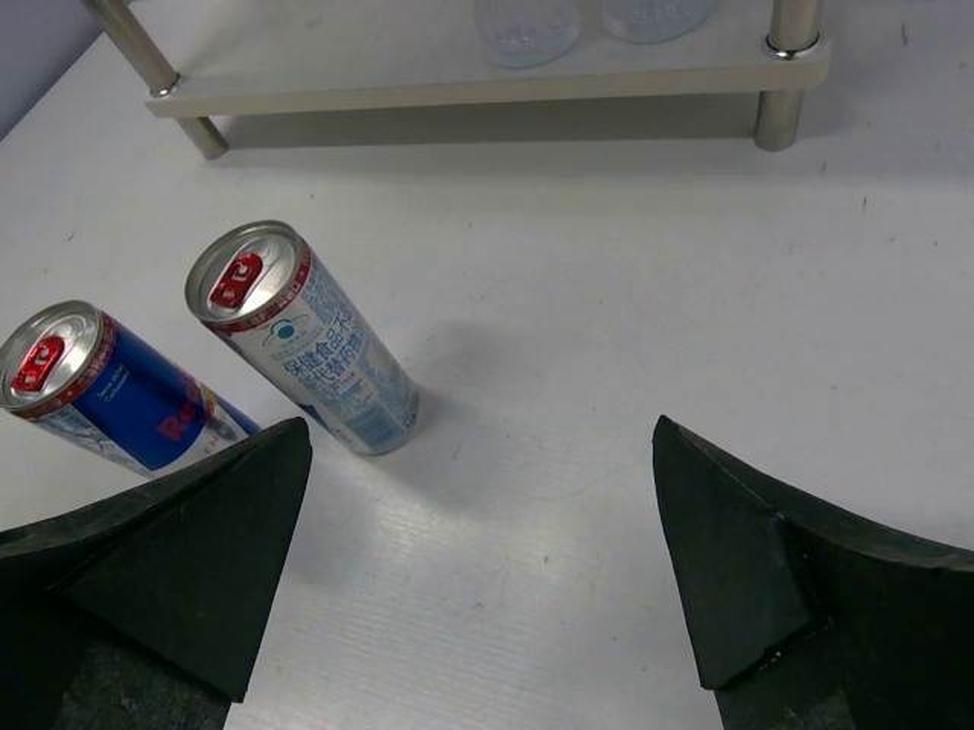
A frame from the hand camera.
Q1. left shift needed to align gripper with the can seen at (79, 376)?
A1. yes

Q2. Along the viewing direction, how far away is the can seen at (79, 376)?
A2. 0.231 m

